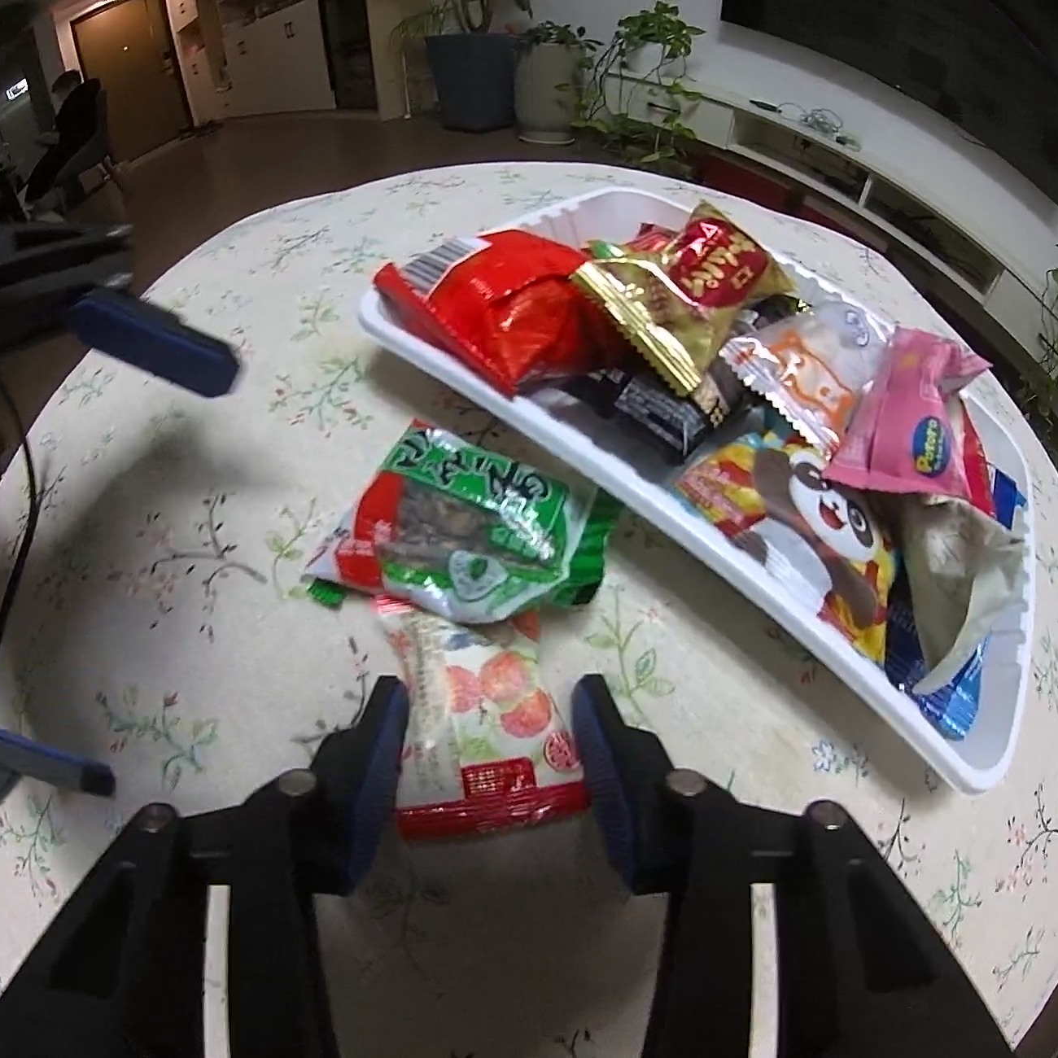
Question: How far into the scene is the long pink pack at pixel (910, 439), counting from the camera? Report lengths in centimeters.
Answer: 9.9 centimeters

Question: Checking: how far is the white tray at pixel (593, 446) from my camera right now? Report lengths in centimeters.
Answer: 12.4 centimeters

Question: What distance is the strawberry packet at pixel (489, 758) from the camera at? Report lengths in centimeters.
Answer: 11.3 centimeters

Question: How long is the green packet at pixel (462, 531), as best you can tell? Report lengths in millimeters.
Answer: 68 millimeters

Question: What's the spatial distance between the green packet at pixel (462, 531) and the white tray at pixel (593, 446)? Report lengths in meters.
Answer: 0.040 meters

